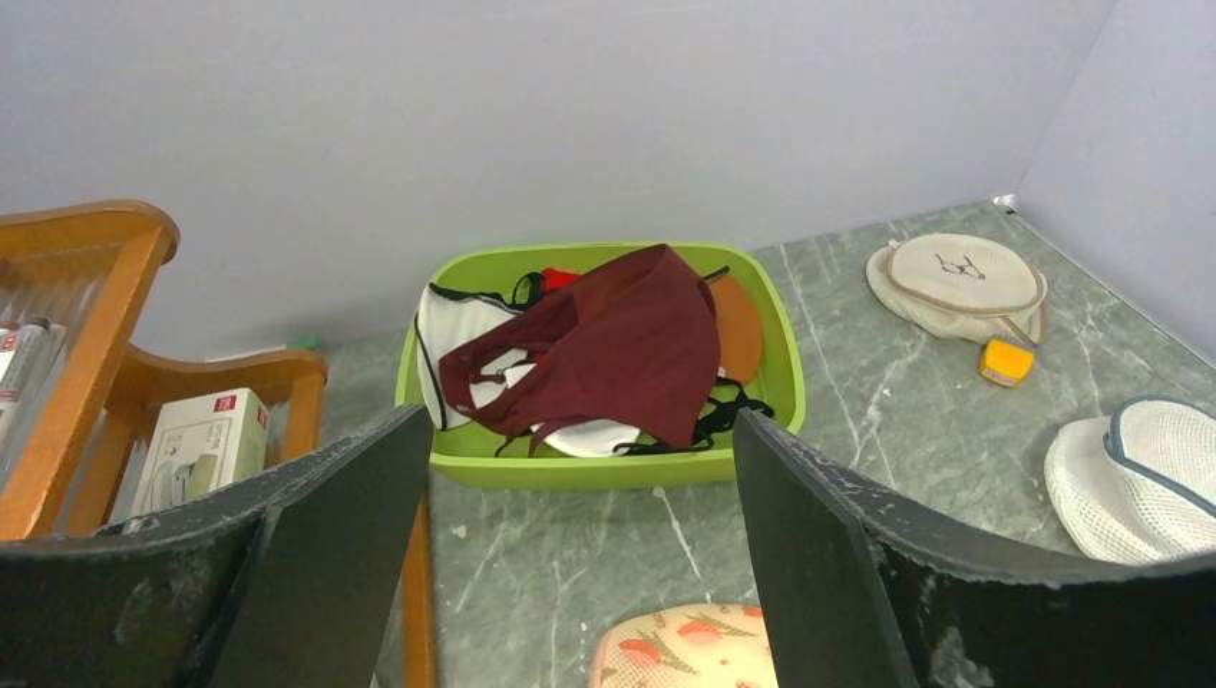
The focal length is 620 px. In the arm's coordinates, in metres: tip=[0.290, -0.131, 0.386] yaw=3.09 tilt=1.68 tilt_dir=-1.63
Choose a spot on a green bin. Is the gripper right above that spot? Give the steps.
Green bin: pixel (473, 466)
Going straight down, the gripper lands: below the image
Gap right in the image ≈ -0.107 m
Gap up in the image ≈ 0.186 m
Image right, in the arm's axes = (cos(yaw), sin(yaw)) = (cos(3.09), sin(3.09)) = (-0.999, 0.052)
Image up, in the arm's axes = (-sin(yaw), cos(yaw)) = (-0.052, -0.999)
Move = gap right × image right + gap up × image up = -0.107 × (-0.999, 0.052) + 0.186 × (-0.052, -0.999) = (0.097, -0.191) m
Goal = tip + move = (0.290, -0.131) + (0.097, -0.191) = (0.387, -0.322) m
Distance to move = √(0.097² + (-0.191)²) = 0.214 m
Lined up (within 0.02 m)? 0.214 ≥ 0.02, so no
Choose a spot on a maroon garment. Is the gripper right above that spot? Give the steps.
Maroon garment: pixel (615, 344)
Going straight down, the gripper lands: below the image
Gap right in the image ≈ 0.005 m
Gap up in the image ≈ 0.305 m
Image right, in the arm's axes = (cos(yaw), sin(yaw)) = (cos(3.09), sin(3.09)) = (-0.999, 0.052)
Image up, in the arm's axes = (-sin(yaw), cos(yaw)) = (-0.052, -0.999)
Move = gap right × image right + gap up × image up = 0.005 × (-0.999, 0.052) + 0.305 × (-0.052, -0.999) = (-0.021, -0.304) m
Goal = tip + move = (0.290, -0.131) + (-0.021, -0.304) = (0.269, -0.435) m
Distance to move = √((-0.021)² + (-0.304)²) = 0.305 m
Lined up (within 0.02 m)? 0.305 ≥ 0.02, so no
